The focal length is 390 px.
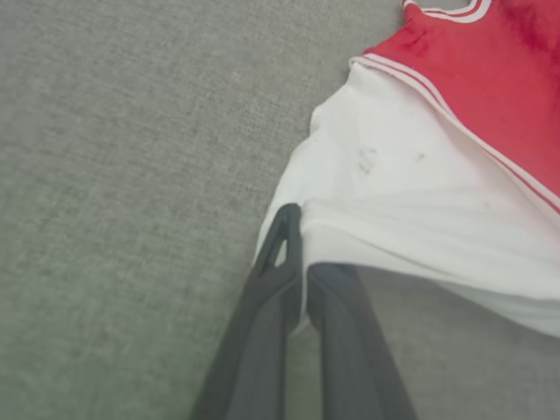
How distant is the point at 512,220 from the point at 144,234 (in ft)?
0.452

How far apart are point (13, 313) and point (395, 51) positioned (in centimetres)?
18.1

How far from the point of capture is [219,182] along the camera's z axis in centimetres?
13.1

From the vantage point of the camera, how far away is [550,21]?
0.712ft

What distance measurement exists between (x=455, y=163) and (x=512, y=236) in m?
0.037

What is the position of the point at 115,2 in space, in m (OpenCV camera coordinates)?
(-0.068, -0.085, 0.159)

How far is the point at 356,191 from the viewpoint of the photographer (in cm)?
13.6

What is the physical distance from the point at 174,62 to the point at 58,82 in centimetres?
4.0

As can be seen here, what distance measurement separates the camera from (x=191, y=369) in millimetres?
106

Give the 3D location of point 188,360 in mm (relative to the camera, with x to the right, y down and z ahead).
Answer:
(-24, 39, 106)

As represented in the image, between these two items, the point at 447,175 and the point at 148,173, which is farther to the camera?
the point at 447,175

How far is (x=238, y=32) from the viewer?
0.169m

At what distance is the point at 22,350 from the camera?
0.099 meters

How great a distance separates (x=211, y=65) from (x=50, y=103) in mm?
58

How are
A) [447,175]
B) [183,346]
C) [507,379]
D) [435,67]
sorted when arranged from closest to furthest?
[183,346] → [507,379] → [447,175] → [435,67]

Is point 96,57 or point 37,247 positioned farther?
point 96,57

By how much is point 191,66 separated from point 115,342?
0.103 meters

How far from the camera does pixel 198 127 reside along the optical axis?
0.454 ft

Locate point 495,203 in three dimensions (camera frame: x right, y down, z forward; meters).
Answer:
(0.088, -0.003, 0.151)

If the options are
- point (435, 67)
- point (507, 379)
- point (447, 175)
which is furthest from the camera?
point (435, 67)

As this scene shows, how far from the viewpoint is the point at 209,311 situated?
11.2 cm

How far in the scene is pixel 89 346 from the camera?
0.335 feet

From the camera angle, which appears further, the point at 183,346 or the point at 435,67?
the point at 435,67
